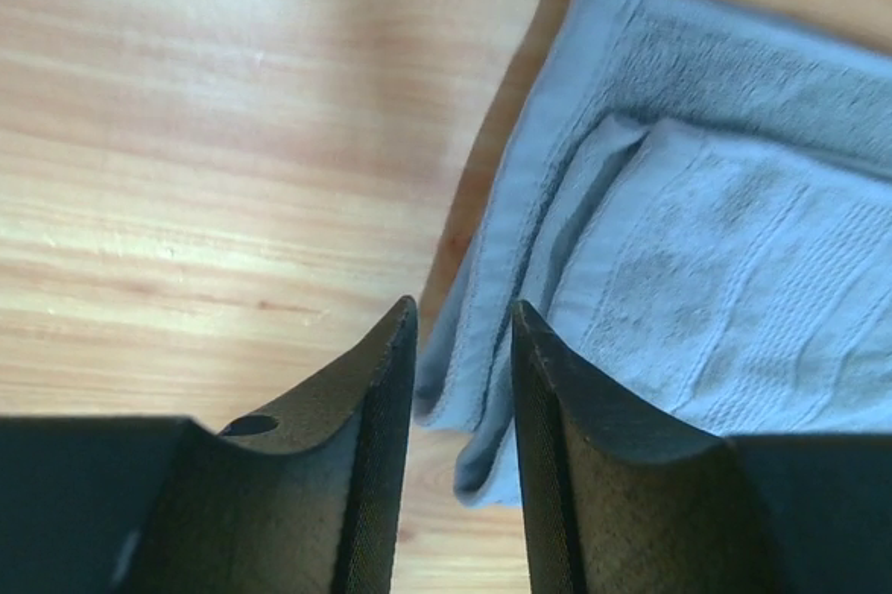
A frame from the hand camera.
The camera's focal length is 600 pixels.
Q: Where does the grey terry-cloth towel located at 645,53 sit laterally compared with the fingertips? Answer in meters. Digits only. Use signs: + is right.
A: 0.049
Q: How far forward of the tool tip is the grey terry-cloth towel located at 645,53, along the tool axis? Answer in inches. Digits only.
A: 2.4
